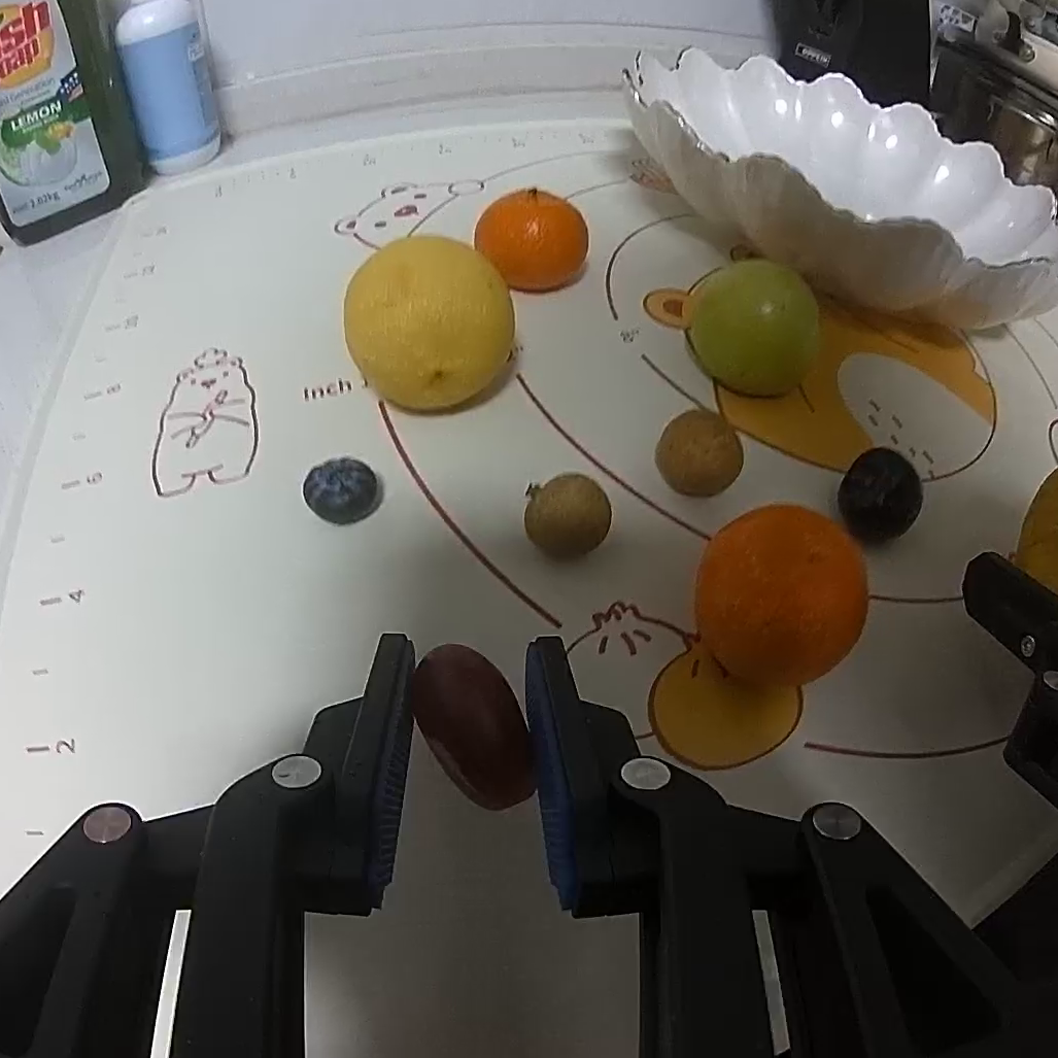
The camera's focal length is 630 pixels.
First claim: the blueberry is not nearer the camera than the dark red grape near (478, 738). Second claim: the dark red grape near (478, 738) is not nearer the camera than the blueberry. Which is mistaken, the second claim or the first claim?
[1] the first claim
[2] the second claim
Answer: [2]
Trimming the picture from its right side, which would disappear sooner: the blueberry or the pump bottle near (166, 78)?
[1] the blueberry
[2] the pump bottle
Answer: [1]
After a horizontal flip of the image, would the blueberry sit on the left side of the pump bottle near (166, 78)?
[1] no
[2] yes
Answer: [2]
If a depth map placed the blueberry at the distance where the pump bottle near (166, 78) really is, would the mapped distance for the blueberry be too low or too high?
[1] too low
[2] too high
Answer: [2]
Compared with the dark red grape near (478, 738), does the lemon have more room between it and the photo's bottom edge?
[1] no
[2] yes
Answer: [2]
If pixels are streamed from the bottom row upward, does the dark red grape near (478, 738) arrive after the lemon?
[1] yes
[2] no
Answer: [2]
